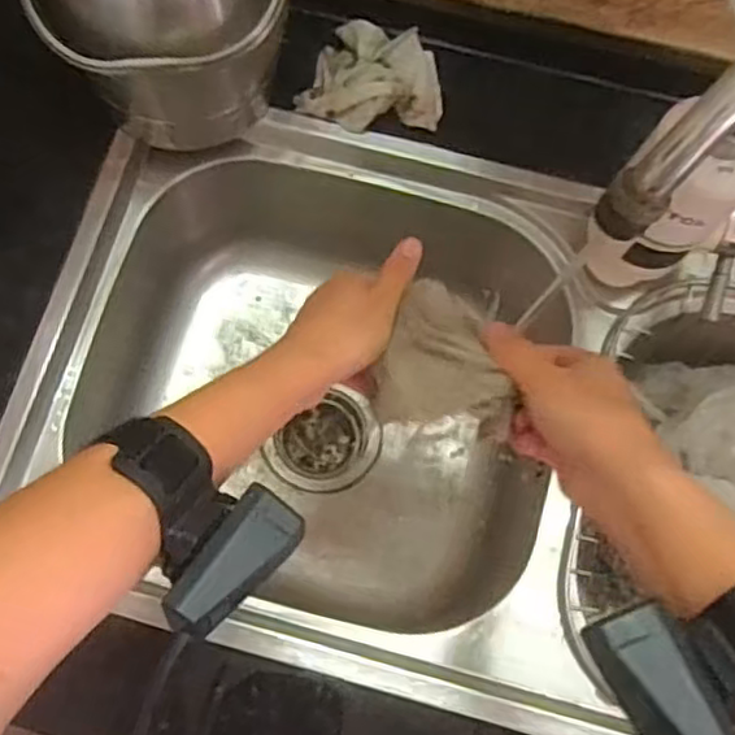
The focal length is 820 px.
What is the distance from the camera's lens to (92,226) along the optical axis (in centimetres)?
60.0

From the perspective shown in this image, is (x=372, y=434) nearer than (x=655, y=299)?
No

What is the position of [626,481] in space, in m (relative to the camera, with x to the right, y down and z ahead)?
(0.113, 0.051, 0.371)

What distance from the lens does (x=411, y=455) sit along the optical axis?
748 millimetres

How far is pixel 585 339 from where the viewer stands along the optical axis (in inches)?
25.12

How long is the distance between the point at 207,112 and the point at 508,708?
0.468 meters

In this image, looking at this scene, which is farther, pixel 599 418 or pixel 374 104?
pixel 374 104

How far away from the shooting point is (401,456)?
74.9cm

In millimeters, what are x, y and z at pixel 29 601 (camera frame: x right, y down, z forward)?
(-125, 87, 291)

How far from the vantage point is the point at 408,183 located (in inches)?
26.24

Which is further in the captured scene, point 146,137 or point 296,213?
point 296,213

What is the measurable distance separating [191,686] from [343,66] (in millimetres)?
464

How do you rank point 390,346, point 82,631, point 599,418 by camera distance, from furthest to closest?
point 390,346 → point 599,418 → point 82,631

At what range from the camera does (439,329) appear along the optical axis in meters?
0.460

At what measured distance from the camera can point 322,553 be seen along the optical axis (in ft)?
2.318

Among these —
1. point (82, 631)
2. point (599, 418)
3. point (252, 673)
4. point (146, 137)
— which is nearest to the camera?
point (82, 631)

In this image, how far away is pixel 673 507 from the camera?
0.360m

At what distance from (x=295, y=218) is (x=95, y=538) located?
1.542ft

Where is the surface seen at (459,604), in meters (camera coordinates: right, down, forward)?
(0.074, 0.196, 0.680)

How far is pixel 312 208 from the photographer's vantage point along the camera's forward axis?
2.403 ft

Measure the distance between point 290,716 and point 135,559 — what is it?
22.9 cm

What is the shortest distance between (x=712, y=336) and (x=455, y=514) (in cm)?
25.9

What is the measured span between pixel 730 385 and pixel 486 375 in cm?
33.2
